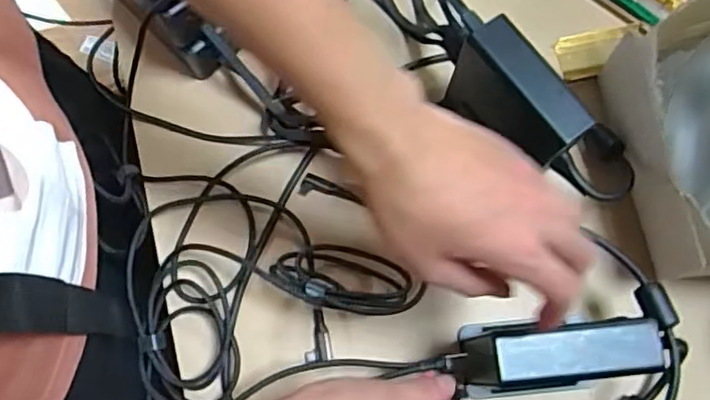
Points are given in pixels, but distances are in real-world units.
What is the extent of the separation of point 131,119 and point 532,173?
0.366m

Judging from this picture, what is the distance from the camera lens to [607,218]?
530mm

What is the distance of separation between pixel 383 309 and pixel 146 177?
0.765 ft

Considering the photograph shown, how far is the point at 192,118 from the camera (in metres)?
0.546

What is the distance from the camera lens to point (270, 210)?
528mm

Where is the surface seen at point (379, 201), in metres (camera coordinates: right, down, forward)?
(0.012, 0.001, 0.302)

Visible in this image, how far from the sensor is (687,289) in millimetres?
509

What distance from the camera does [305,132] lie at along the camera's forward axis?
506 millimetres

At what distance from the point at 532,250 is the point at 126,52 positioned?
0.453 meters

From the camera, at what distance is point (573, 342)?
1.278 feet

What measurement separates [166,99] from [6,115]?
189 millimetres

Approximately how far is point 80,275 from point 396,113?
0.255 meters

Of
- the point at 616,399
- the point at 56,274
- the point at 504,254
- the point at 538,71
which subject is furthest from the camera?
the point at 616,399

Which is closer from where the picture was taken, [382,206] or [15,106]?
[382,206]

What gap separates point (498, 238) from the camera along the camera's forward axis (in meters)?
0.301

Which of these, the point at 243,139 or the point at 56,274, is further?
the point at 243,139

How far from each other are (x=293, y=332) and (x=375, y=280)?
79mm

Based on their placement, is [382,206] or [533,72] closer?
[382,206]

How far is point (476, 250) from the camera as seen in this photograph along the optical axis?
302 mm

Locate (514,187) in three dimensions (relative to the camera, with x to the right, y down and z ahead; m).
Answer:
(0.080, -0.006, 0.312)

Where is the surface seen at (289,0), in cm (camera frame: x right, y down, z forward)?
(-2.6, -8.1, 25.1)

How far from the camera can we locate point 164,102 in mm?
546

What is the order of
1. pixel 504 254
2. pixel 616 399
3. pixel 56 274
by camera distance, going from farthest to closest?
pixel 616 399 → pixel 56 274 → pixel 504 254
